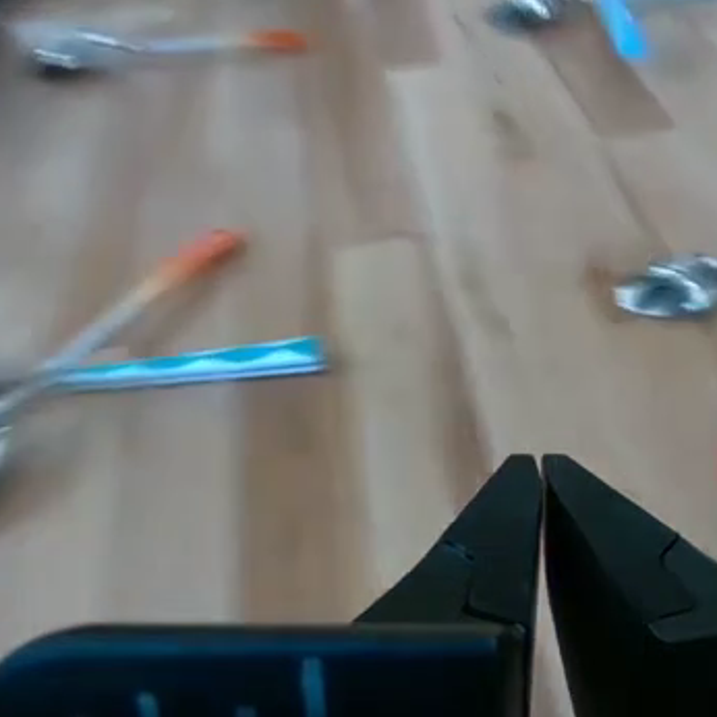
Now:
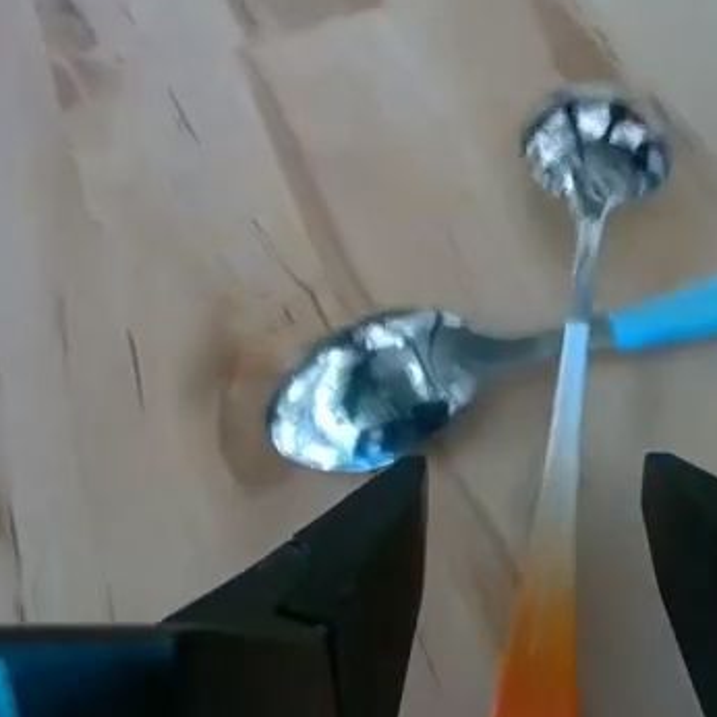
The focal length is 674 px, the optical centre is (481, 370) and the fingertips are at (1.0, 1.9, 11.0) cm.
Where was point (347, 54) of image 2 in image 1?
[655, 148]
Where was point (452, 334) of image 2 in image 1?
[714, 270]
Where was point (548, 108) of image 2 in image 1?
out of view
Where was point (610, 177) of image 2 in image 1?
out of view
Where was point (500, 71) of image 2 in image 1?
out of view
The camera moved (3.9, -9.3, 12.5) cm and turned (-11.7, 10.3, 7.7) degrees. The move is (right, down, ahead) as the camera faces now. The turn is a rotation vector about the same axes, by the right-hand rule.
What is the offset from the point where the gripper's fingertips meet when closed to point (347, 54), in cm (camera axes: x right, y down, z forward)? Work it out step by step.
In image 1: (655, 148)
Lens distortion: small
With the camera's turn undone = (655, 148) rotated by (11.7, -10.3, -7.7) degrees = (498, -25)
Shift in x = 498 - 347 = 151 px
Pixels from centre = 498 - 481 = 17 px
Depth = (focal length * move right - pixels from centre * move ahead) / shift = (674 * 3.9 - 17 * 12.5) / 151 = (2628.6 - 212.5) / 151 = 2416.1 / 151 = 16.0 cm
Right of the camera = (x - centre x) * depth / focal length = (347 - 481) * 16.0 / 674 = -3.2 cm
Down from the camera = (y - centre y) * depth / focal length = (54 - 370) * 16.0 / 674 = -7.5 cm
From the fingertips = (right, down, depth) - fingertips = (-3.2, -7.5, 16.0) - (1.0, 1.9, 11.0) = (-4.2, -9.4, 5.0) cm
If I closed now, would that point be between the fingertips? no
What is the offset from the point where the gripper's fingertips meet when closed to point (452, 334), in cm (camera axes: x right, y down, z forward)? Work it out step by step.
In image 1: (714, 270)
Lens distortion: small
With the camera's turn undone = (714, 270) rotated by (11.7, -10.3, -7.7) degrees = (569, 107)
Shift in y = 107 - 334 = -227 px
Pixels from centre = 107 - 370 = -263 px
Depth = (focal length * move down - pixels from centre * move ahead) / shift = (674 * (-9.3) - (-263) * 12.5) / (-227) = (-6268.2 - (-3287.5)) / (-227) = -2980.7 / (-227) = 13.1 cm
Right of the camera = (x - centre x) * depth / focal length = (452 - 481) * 13.1 / 674 = -0.6 cm
Down from the camera = (y - centre y) * depth / focal length = (334 - 370) * 13.1 / 674 = -0.7 cm
From the fingertips = (right, down, depth) - fingertips = (-0.6, -0.7, 13.1) - (1.0, 1.9, 11.0) = (-1.6, -2.6, 2.1) cm
If I closed now, would that point be between the fingertips? no
